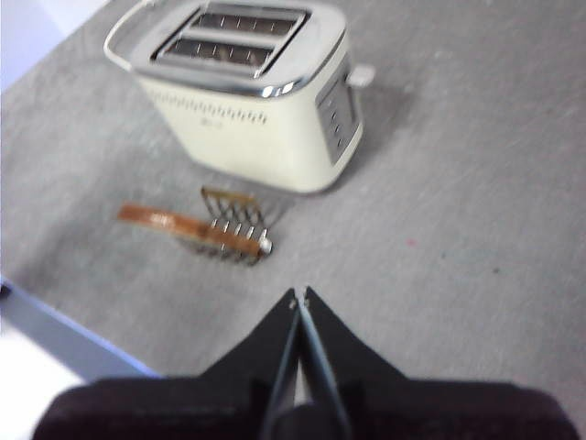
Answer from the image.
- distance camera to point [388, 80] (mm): 623
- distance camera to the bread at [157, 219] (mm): 392
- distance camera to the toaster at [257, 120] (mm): 428
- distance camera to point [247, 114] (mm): 427
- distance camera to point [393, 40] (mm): 672
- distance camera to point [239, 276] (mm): 494
